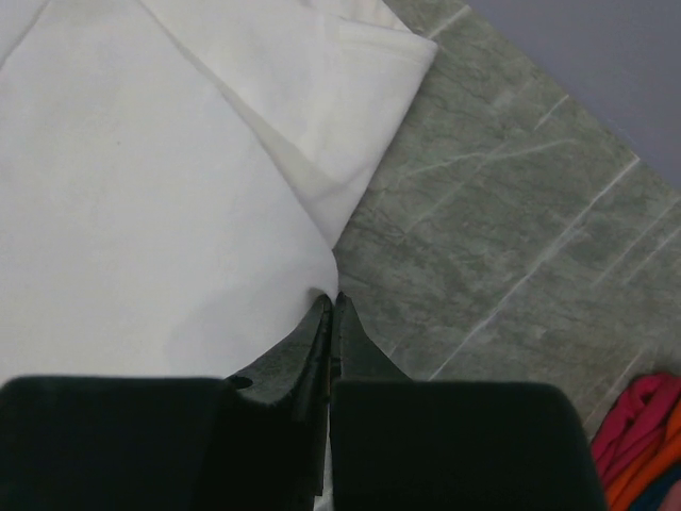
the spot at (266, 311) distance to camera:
21.2 cm
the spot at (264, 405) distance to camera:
4.3 cm
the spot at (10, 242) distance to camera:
18.1 cm
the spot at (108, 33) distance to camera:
18.8 cm
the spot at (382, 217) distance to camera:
23.2 cm
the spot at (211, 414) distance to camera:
3.3 cm
